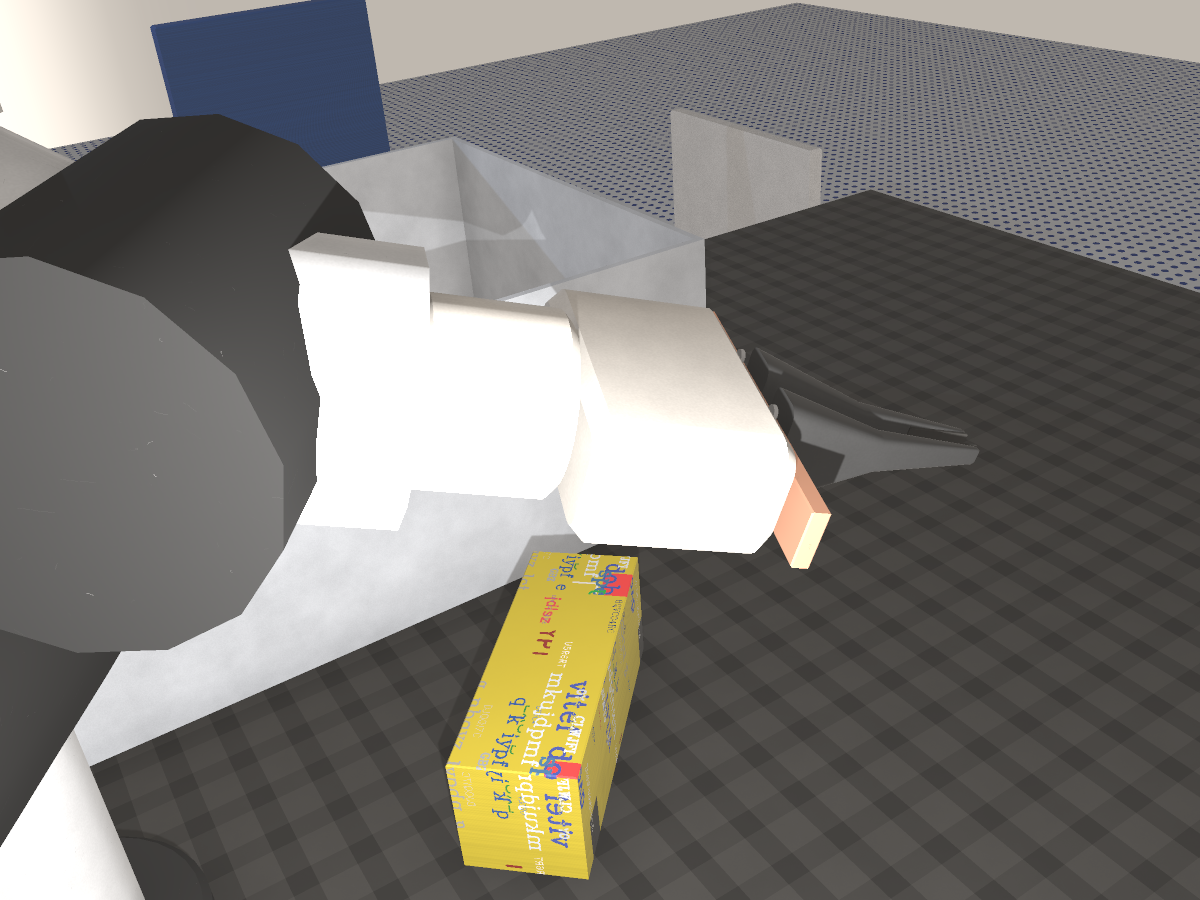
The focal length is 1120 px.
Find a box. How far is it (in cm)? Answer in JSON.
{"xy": [549, 717], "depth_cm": 60.3}
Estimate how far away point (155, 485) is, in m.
0.260
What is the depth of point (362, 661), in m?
0.771
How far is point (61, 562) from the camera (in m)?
0.273
